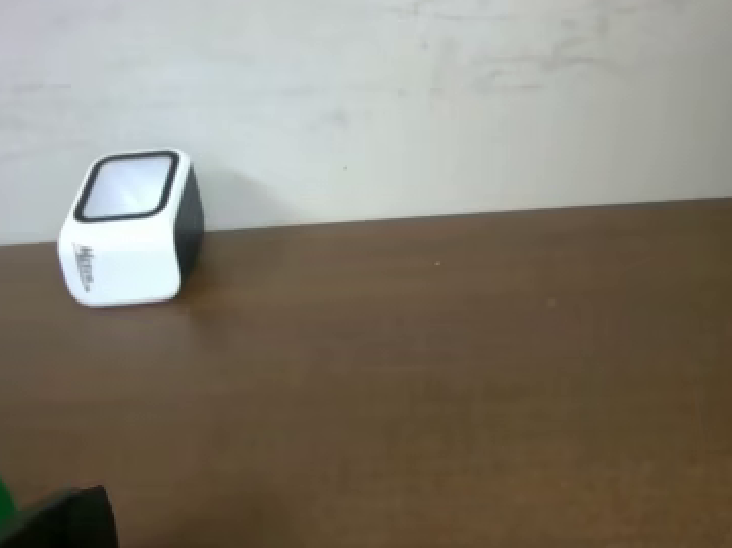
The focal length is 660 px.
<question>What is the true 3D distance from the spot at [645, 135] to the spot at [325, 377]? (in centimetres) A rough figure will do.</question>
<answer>37 cm</answer>
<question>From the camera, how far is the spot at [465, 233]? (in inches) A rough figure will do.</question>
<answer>23 in</answer>
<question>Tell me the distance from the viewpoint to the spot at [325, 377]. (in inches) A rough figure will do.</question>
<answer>17 in</answer>
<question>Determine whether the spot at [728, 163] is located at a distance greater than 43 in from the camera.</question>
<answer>no</answer>
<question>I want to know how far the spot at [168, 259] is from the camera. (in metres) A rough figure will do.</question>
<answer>0.52 m</answer>
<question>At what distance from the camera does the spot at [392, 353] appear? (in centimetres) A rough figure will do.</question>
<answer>43 cm</answer>
